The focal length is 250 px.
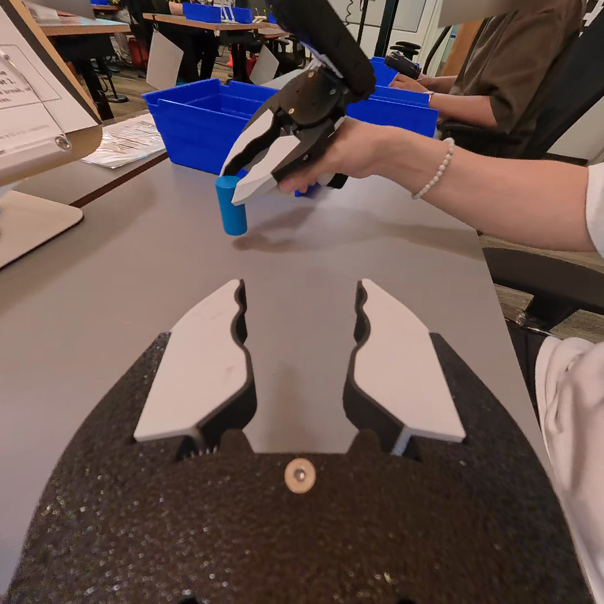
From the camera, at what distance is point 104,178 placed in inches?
16.80

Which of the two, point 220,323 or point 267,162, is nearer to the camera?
point 220,323

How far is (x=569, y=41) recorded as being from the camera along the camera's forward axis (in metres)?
0.673

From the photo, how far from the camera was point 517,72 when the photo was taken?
0.674 m

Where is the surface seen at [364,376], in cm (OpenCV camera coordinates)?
(1.8, 2.2, 7.4)

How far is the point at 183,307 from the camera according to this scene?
0.266 metres

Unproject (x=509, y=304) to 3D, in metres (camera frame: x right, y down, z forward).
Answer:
(1.081, 0.014, 1.321)

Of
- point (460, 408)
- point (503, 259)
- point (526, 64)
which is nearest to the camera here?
point (460, 408)

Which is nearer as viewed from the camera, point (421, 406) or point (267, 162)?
point (421, 406)

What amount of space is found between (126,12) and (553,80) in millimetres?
5421

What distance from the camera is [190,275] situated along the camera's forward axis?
29.7 centimetres

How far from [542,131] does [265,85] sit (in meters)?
1.097

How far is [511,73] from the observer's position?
68.3 cm

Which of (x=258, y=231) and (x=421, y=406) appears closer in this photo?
(x=421, y=406)

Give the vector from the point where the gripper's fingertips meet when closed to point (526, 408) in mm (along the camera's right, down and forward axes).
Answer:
(199, 105, 81)

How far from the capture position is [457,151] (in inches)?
10.69

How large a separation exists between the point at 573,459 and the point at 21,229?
2.147 feet

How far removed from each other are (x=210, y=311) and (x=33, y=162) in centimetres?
29.8

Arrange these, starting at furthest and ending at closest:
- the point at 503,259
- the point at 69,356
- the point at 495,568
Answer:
the point at 503,259 > the point at 69,356 > the point at 495,568

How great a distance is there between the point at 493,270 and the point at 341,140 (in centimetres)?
32.8

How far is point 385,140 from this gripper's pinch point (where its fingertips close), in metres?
0.227

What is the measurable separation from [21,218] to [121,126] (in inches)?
15.09

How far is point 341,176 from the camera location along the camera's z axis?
322 mm

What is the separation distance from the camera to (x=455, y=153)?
0.271m

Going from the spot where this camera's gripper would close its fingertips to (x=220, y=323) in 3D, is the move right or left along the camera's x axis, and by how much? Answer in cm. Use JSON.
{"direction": "left", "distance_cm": 3.0}

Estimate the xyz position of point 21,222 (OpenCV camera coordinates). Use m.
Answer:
(-0.362, -0.102, 0.327)

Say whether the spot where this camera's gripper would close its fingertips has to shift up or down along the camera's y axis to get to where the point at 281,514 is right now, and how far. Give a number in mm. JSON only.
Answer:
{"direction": "down", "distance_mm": 48}
